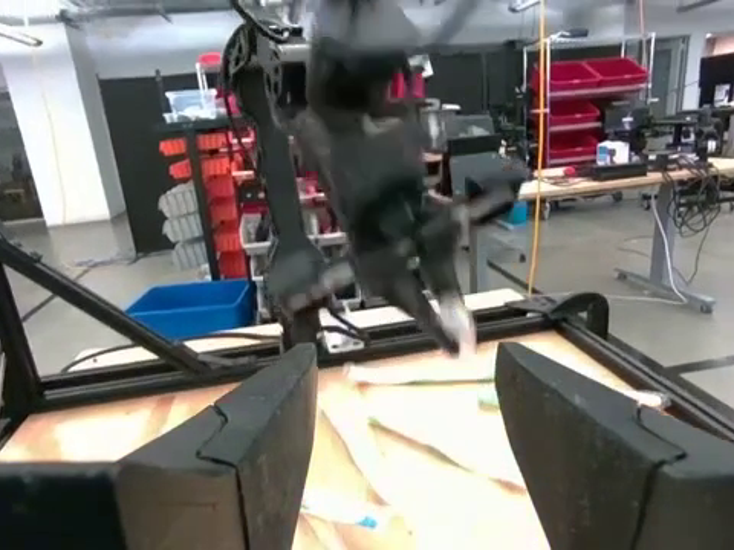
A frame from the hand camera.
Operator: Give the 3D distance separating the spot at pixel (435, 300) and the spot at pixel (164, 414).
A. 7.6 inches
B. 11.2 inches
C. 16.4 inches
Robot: C
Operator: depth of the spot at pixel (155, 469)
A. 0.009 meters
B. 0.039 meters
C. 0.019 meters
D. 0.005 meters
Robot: B
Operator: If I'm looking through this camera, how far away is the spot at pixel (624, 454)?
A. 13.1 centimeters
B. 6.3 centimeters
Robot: B
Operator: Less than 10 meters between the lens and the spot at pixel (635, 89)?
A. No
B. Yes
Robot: B
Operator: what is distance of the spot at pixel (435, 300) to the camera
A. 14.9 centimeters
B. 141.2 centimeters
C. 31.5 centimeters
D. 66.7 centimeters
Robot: C
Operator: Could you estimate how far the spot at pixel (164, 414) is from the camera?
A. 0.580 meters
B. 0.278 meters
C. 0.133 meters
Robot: A
